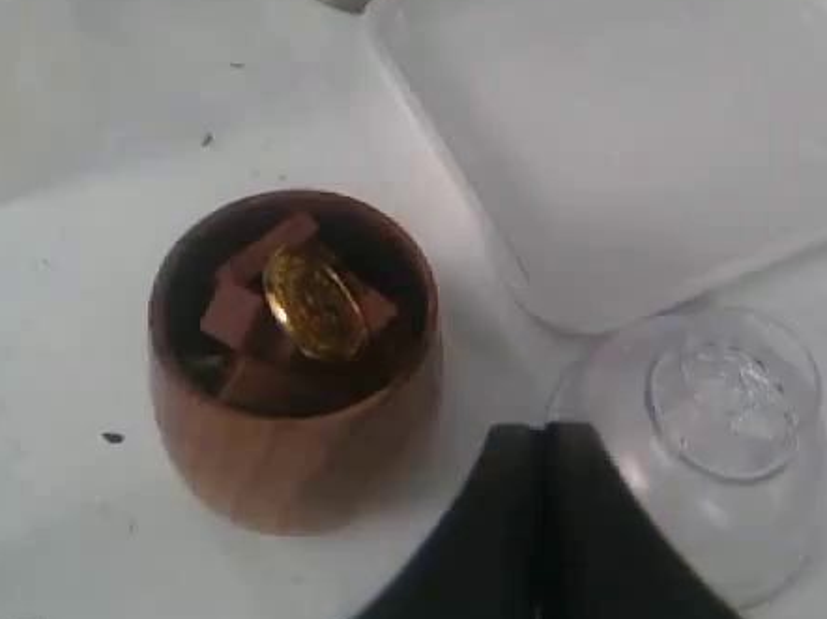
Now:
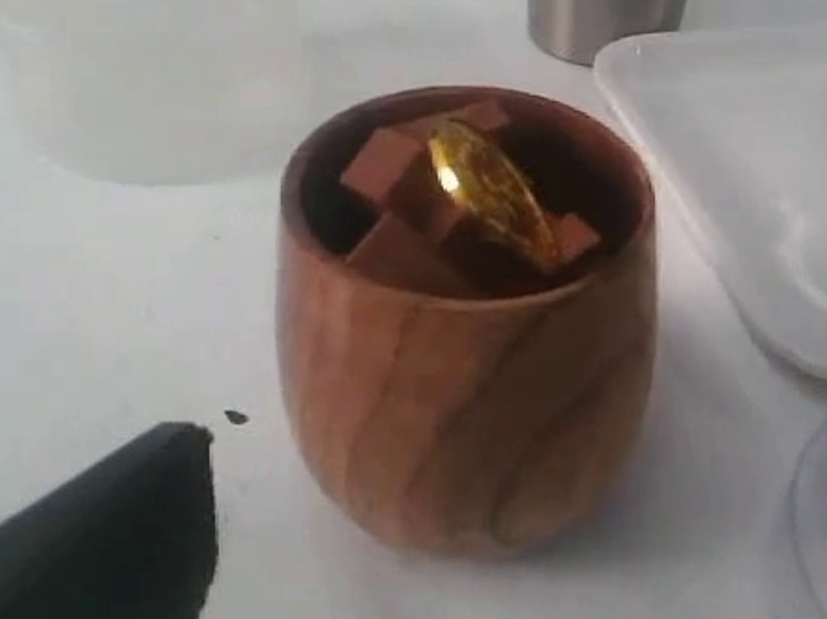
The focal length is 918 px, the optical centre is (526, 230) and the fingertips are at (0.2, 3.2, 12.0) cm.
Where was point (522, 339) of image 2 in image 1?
[355, 429]
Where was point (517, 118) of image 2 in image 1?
[323, 220]
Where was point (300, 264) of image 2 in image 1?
[181, 397]
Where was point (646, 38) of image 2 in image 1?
out of view
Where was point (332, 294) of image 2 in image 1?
[212, 423]
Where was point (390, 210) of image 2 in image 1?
[245, 357]
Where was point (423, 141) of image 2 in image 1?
[262, 294]
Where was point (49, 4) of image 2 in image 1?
out of view
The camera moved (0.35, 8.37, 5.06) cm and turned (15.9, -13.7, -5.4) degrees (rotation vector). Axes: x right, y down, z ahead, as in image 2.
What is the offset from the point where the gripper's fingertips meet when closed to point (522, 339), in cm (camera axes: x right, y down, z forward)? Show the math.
Match in image 1: (355, 429)
Lens distortion: small
Without the rotation = (355, 429) rotated by (-15.9, 13.7, 5.4) degrees = (539, 706)
Disparity in y = 706 - 339 = 367 px
Pixels from centre = 706 - 230 = 476 px
Depth = (focal length * move down - pixels from centre * move ahead) / disparity = (918 * 8.37 - 476 * 5.06) / 367 = (7683.66 - 2408.56) / 367 = 5275.1 / 367 = 14.4 cm
Right of the camera = (x - centre x) * depth / focal length = (522 - 526) * 14.4 / 918 = -0.1 cm
Down from the camera = (y - centre y) * depth / focal length = (339 - 230) * 14.4 / 918 = 1.7 cm
From the fingertips = (right, down, depth) - fingertips = (-0.1, 1.7, 14.4) - (0.2, 3.2, 12.0) = (-0.3, -1.5, 2.4) cm
If I closed now, would that point be between the fingertips? no
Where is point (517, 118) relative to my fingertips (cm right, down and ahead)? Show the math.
Match in image 1: (323, 220)
Lens distortion: small
Without the rotation = (323, 220) rotated by (-15.9, 13.7, 5.4) degrees = (533, 469)
Disparity in y = 469 - 118 = 351 px
Pixels from centre = 469 - 230 = 239 px
Depth = (focal length * move down - pixels from centre * move ahead) / disparity = (918 * 8.37 - 239 * 5.06) / 351 = (7683.66 - 1209.34) / 351 = 6474.32 / 351 = 18.4 cm
Right of the camera = (x - centre x) * depth / focal length = (517 - 526) * 18.4 / 918 = -0.2 cm
Down from the camera = (y - centre y) * depth / focal length = (118 - 230) * 18.4 / 918 = -2.2 cm
From the fingertips = (right, down, depth) - fingertips = (-0.2, -2.2, 18.4) - (0.2, 3.2, 12.0) = (-0.4, -5.4, 6.4) cm
If I closed now, would that point be between the fingertips? no
